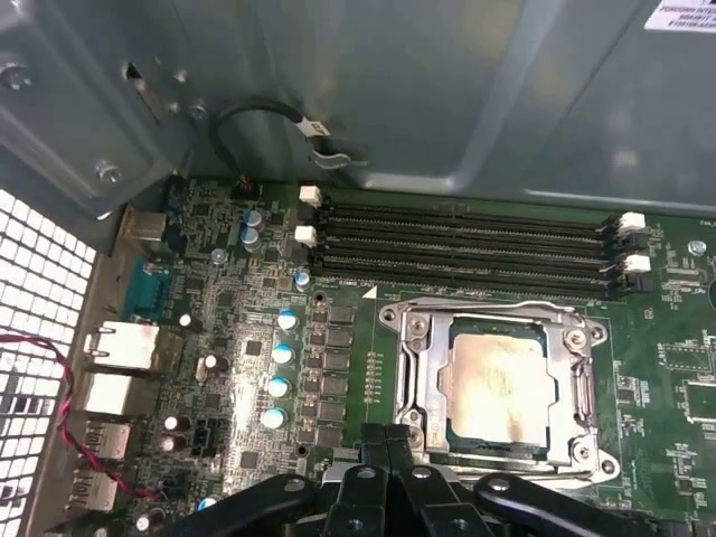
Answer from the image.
### So how far away from us is the spot at (538, 241) in this picture, in mm? Return JSON.
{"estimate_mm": 211}

### So how far away from us is the spot at (460, 486) in this picture, in mm? Return JSON.
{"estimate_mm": 113}

### So how far away from us is the spot at (215, 77) in this picture, in mm? Return JSON.
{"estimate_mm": 158}

### So how far away from us is the spot at (700, 429) in this picture, in mm? Return JSON.
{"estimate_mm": 187}

### So how far away from us is the spot at (25, 252) in this picture, in mm? Return JSON.
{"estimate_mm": 135}

### So how far away from us is the spot at (488, 25) in this picture, in mm? Return JSON.
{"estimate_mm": 131}

### Depth of the spot at (377, 344) from the viewer, in mm? Return JSON.
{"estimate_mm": 197}

### how far between the spot at (538, 241) and the spot at (25, 252)
In mm, please. Return JSON.
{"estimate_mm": 204}

